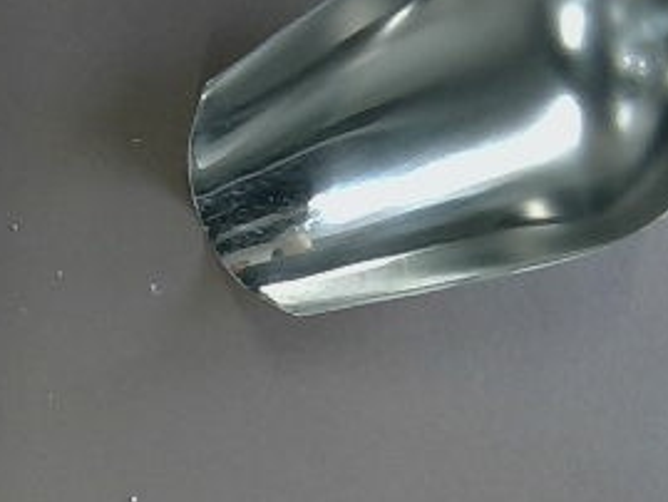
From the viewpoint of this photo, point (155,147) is 0.339 meters away.
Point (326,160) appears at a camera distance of 0.326 meters.
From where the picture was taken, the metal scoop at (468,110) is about 0.327 meters away.
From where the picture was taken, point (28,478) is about 0.328 meters away.
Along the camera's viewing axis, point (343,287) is 0.335 meters out.
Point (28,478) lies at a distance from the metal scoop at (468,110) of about 0.164 meters.
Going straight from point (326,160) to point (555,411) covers 0.105 meters.
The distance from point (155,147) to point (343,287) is 0.069 meters.
